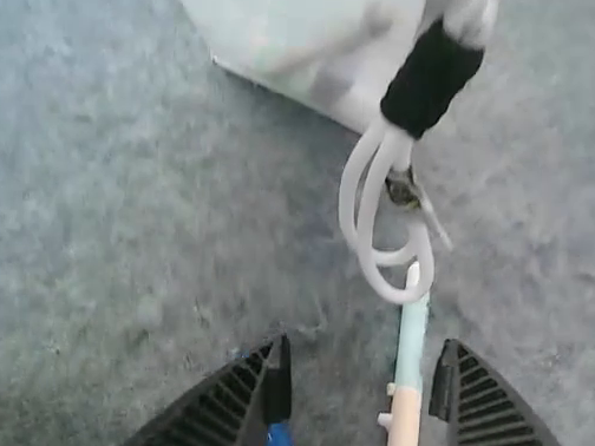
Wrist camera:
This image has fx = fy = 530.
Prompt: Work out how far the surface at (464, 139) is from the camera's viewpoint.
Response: Around 30.1 centimetres.

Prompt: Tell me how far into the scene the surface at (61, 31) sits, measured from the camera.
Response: Depth: 30.3 centimetres.

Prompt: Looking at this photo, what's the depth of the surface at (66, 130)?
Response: 27.0 centimetres.

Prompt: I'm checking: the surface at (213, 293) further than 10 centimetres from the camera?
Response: yes

